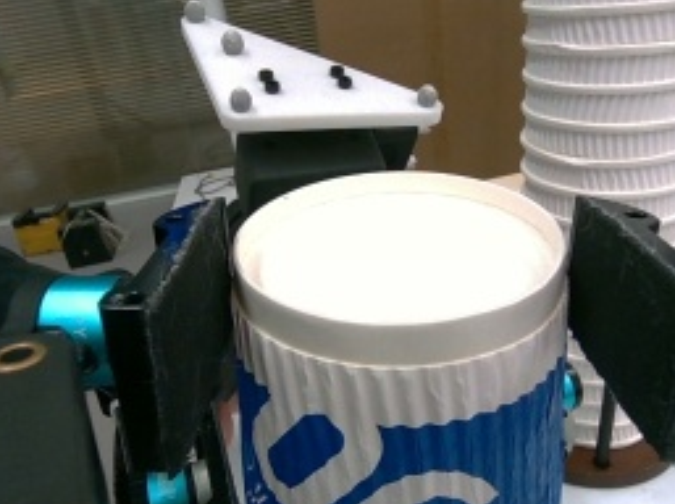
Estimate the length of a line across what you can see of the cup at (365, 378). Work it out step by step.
Real size ≈ 5.4 cm
Edge pixels: (240, 378), (563, 378)
Size in the image = 563 - 240 = 323 px
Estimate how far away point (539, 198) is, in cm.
26.3
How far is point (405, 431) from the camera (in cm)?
8.4
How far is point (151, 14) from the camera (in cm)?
235.3
